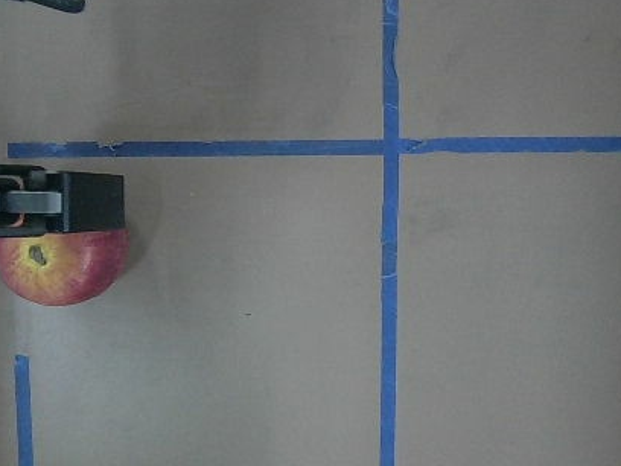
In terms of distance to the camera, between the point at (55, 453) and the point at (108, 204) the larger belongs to the point at (55, 453).
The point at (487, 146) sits 46.4 cm from the camera.
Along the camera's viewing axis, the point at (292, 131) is 46.0 cm out.
